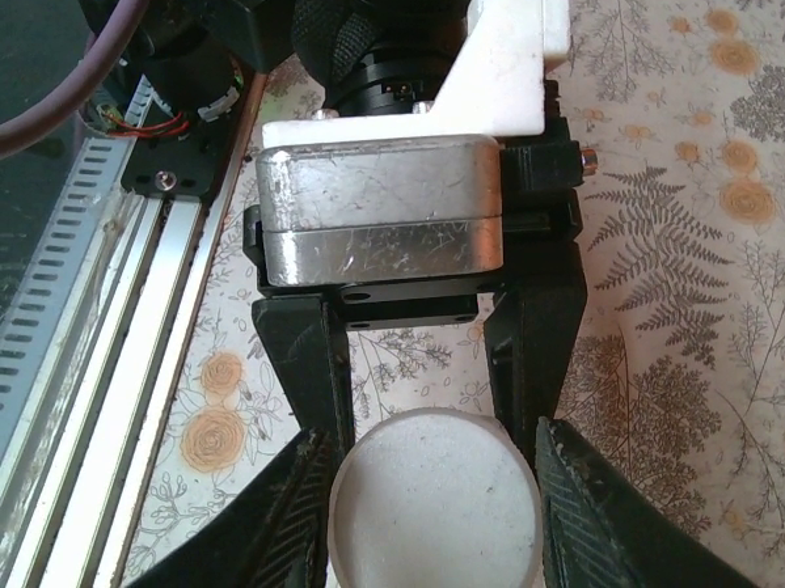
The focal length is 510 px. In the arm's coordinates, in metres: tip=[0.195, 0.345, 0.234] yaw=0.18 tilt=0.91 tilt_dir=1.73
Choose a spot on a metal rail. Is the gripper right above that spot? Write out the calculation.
Metal rail: at (119, 354)
Where the gripper would land: (432, 449)
Error right in the picture ~ -0.201 m
Error up in the picture ~ 0.088 m
Picture right, in the arm's axes = (cos(yaw), sin(yaw)) = (cos(0.18), sin(0.18)) = (0.984, 0.179)
Picture up, in the arm's axes = (-sin(yaw), cos(yaw)) = (-0.179, 0.984)
Move = error right * picture right + error up * picture up = -0.201 * (0.984, 0.179) + 0.088 * (-0.179, 0.984) = (-0.214, 0.051) m
Target = tip + move = (0.195, 0.345) + (-0.214, 0.051) = (-0.019, 0.396) m
Distance to move = sqrt((-0.214)**2 + 0.051**2) = 0.220 m
Lined up (within 0.02 m)? 0.220 >= 0.02, so no
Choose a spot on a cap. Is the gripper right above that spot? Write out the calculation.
Cap: at (435, 496)
Where the gripper would land: (432, 449)
Error right in the picture ~ 0.000 m
Error up in the picture ~ -0.008 m
Picture right, in the arm's axes = (cos(yaw), sin(yaw)) = (cos(0.18), sin(0.18)) = (0.984, 0.179)
Picture up, in the arm's axes = (-sin(yaw), cos(yaw)) = (-0.179, 0.984)
Move = error right * picture right + error up * picture up = 0.000 * (0.984, 0.179) + (-0.008) * (-0.179, 0.984) = (0.001, -0.008) m
Target = tip + move = (0.195, 0.345) + (0.001, -0.008) = (0.196, 0.337) m
Distance to move = sqrt(0.001**2 + (-0.008)**2) = 0.008 m
Lined up (within 0.02 m)? 0.008 < 0.02, so yes
